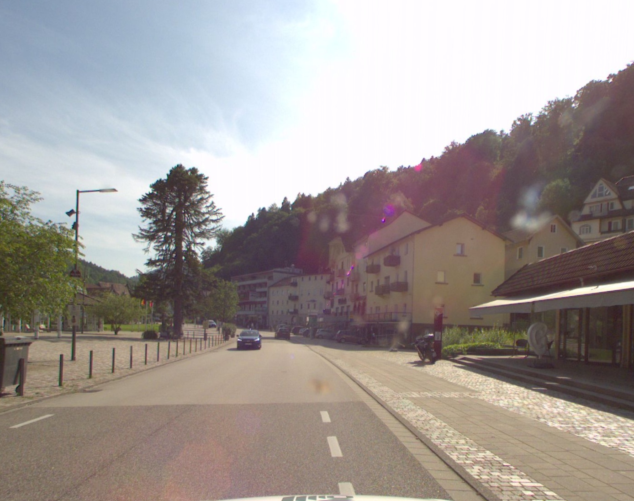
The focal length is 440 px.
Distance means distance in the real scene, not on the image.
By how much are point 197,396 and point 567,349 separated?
14.5m

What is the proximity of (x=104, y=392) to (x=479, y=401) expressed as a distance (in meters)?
9.12

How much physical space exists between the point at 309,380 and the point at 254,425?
20.9 feet

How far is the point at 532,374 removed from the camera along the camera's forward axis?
13.2 m

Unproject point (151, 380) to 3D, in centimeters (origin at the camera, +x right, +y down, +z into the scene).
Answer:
(-533, 409, 1367)

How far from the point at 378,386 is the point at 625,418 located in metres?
5.62

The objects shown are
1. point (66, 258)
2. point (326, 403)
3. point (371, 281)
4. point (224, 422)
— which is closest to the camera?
point (224, 422)

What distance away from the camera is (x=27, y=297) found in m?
12.6

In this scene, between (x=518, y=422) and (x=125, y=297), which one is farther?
(x=125, y=297)

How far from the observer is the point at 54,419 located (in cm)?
747

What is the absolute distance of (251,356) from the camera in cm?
2539

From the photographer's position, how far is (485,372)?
50.9 ft

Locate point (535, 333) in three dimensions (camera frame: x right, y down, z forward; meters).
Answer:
(7.38, 2.81, 14.82)

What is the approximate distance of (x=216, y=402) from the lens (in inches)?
357

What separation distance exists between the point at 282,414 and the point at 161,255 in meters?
39.5

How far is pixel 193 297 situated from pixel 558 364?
33159 mm

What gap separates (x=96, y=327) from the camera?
182ft

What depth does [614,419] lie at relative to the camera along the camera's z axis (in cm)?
747

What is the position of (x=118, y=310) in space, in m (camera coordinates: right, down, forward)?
(-22.63, 6.76, 49.94)

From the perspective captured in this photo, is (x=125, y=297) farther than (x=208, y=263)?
Yes

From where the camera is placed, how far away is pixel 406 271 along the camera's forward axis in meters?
51.6

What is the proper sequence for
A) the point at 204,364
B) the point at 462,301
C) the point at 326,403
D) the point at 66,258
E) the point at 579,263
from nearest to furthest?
the point at 326,403
the point at 66,258
the point at 579,263
the point at 204,364
the point at 462,301

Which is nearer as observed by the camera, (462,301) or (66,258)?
(66,258)
